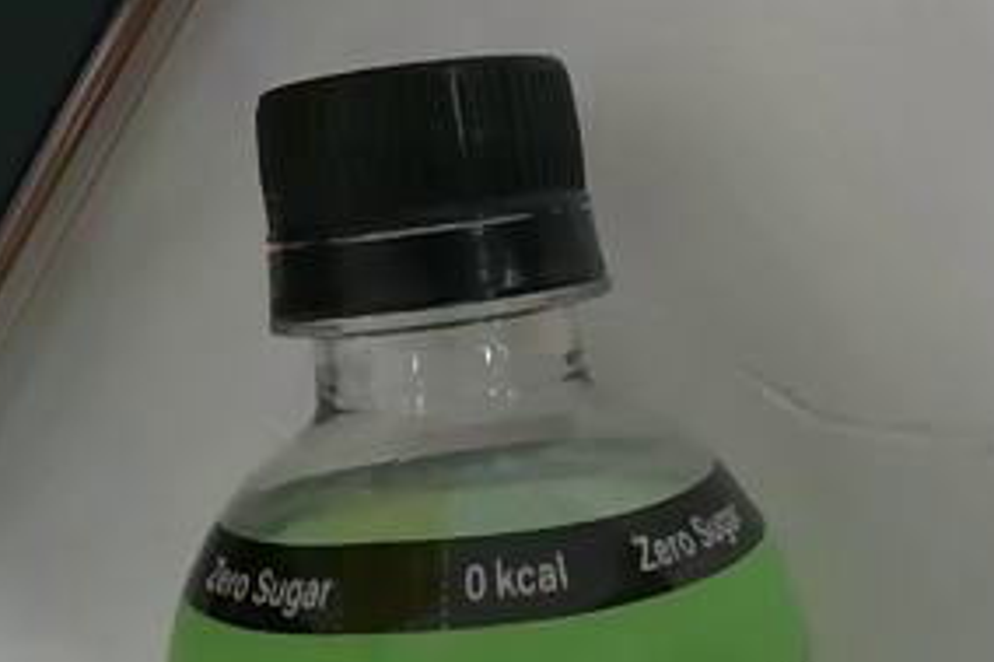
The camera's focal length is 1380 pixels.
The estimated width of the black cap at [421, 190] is 1.1 in.
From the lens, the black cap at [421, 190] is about 4.6 in away.
